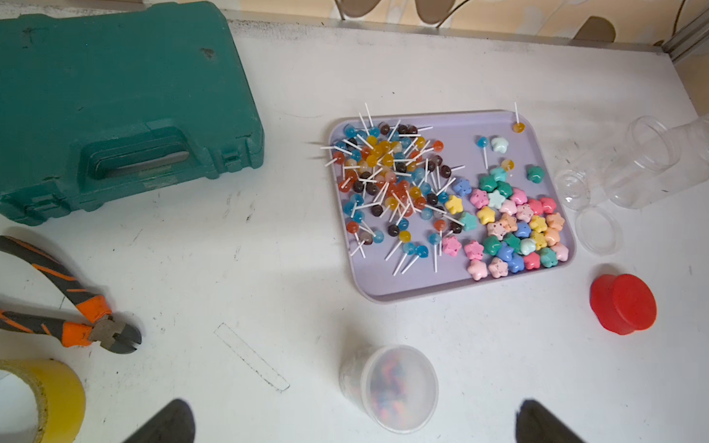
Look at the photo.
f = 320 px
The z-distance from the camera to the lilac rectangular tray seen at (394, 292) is 14 inches.
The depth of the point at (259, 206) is 15 inches.
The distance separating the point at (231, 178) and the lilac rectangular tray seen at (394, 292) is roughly 9 inches.
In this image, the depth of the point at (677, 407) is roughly 15 inches.
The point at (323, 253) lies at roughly 14 inches from the camera.
